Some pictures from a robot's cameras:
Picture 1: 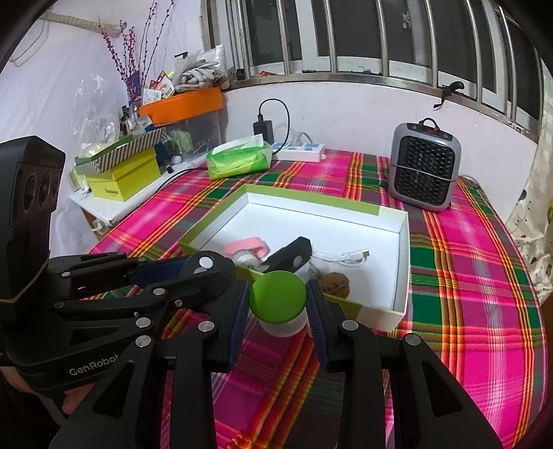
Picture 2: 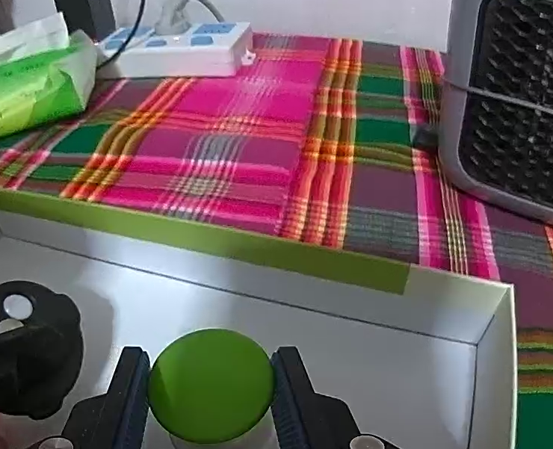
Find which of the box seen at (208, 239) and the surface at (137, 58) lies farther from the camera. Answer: the surface at (137, 58)
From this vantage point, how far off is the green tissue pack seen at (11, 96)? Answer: ~11.4 inches
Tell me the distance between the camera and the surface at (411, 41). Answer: ~17.1 inches
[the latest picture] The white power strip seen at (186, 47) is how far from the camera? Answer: ~13.8 inches
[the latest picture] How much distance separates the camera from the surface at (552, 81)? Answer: ~6.9 inches
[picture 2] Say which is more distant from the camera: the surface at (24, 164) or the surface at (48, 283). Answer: the surface at (24, 164)
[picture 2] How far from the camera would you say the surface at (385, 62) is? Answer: ~15.1 inches
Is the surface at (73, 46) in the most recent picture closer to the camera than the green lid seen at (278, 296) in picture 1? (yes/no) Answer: no
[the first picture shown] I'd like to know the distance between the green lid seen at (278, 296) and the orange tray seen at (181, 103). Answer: ~23.2 inches
